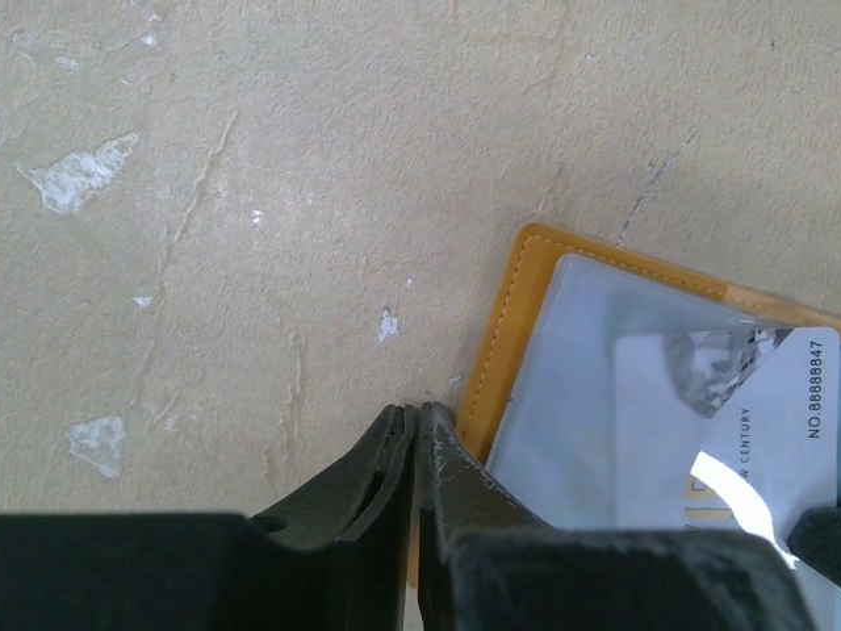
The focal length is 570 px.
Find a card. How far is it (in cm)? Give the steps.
Position in the image: (726, 393)
Edges: (616, 475), (834, 478)
Span in pixels = sqrt((834 - 616)^2 + (478 - 475)^2) = 218 px
Physical span ≈ 5.6 cm
Depth = focal length * physical span / span in pixels = 570 * 5.6 / 218 = 14.6 cm
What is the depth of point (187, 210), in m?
0.143
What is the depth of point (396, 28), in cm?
13.7
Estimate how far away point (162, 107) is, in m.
0.139
